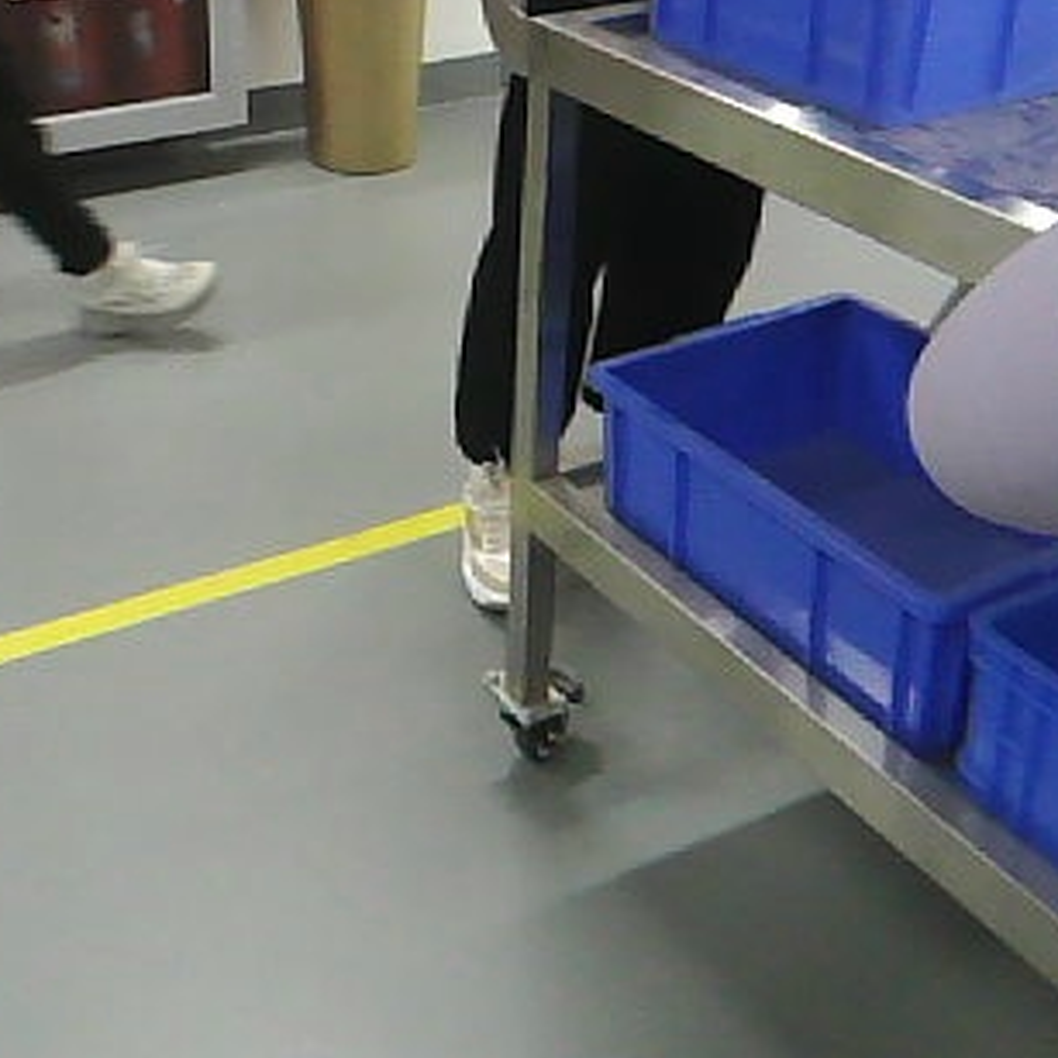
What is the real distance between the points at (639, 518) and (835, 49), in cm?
52.1
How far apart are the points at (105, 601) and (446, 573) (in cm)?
45.6
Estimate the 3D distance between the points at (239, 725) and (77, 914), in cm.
34.1
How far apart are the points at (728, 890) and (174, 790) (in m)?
0.634
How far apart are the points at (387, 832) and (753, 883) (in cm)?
39.8
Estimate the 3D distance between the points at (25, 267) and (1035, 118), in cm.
182.9
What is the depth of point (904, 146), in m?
1.382
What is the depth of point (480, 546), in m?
2.282
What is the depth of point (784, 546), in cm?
149.9
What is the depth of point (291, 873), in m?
1.829
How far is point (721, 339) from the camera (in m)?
1.776
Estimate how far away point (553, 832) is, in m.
1.900
